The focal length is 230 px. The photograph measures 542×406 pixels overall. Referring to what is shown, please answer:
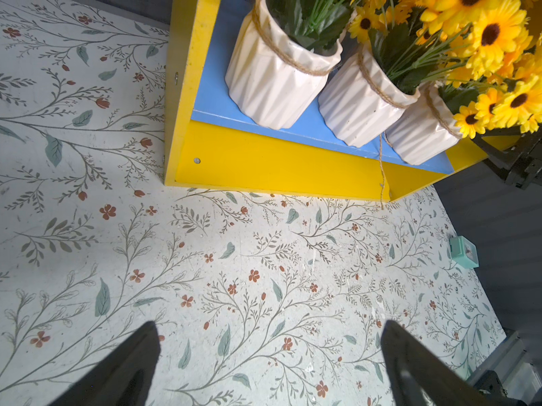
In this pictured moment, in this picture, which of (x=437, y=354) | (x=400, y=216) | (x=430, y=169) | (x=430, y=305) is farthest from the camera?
(x=400, y=216)

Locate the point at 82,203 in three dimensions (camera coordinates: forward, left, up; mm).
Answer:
(256, 213, 0)

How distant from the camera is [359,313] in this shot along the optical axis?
385 millimetres

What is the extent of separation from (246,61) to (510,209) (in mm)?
786

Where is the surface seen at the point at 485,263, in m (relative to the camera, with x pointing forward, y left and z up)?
(0.658, -0.617, -0.163)

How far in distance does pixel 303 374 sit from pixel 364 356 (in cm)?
11.8

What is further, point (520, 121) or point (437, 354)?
point (437, 354)

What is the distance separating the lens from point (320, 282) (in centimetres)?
37.1

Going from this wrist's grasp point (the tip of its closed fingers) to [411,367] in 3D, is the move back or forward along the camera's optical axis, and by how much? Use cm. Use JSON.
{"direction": "back", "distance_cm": 2.0}

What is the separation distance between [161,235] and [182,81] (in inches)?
6.93

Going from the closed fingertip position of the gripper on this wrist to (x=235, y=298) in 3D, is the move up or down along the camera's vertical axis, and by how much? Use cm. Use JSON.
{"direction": "down", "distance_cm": 6.7}

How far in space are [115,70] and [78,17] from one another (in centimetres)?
9.5

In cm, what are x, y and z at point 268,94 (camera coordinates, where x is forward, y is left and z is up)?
(21.2, 0.2, 9.5)

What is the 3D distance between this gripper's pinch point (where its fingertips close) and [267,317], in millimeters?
234

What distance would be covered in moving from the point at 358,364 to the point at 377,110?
1.126 feet

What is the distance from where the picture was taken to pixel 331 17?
193 millimetres

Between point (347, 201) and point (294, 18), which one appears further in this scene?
point (347, 201)

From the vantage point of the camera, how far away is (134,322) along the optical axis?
240 mm

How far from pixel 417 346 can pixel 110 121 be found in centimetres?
37.9

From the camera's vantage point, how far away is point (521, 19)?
16.6 centimetres

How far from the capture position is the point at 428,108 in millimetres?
324

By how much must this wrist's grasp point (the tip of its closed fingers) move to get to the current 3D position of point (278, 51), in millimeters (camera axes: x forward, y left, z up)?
(90, -6, 166)

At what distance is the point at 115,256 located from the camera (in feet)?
0.83

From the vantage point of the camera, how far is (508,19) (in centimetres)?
16.7

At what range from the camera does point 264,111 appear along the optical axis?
22.7cm

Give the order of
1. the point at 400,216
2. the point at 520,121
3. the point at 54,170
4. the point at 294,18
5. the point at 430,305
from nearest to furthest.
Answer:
the point at 294,18 → the point at 520,121 → the point at 54,170 → the point at 430,305 → the point at 400,216

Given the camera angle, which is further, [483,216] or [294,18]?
[483,216]
